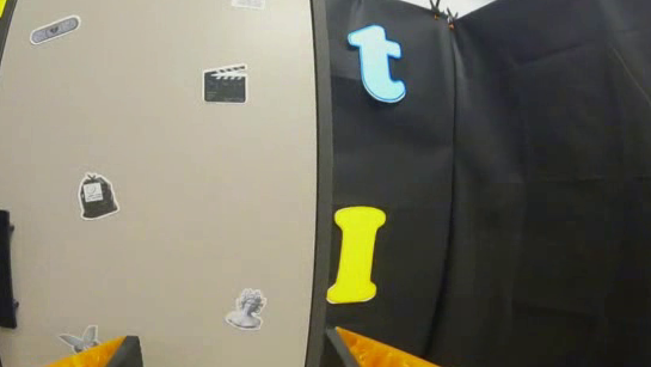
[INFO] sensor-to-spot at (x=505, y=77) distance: 0.870 m
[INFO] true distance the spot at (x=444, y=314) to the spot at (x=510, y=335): 0.228 m
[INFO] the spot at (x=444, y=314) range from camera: 0.962 m
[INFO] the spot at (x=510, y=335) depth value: 0.766 m
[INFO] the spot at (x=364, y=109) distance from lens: 0.870 m
